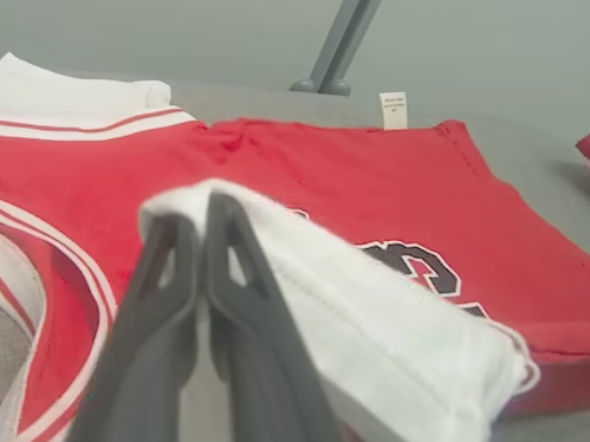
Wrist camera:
Quick one: depth of the spot at pixel (259, 336)? I need it in centimeters. A rough figure will do. Spell it out. eight centimetres
Compared with the spot at pixel (585, 130), is the spot at pixel (91, 2) farther from the camera? no
Could you estimate how far the spot at pixel (46, 176) is from the camera? I need it in centimeters. A rough figure will do. Spell it out. twenty-nine centimetres
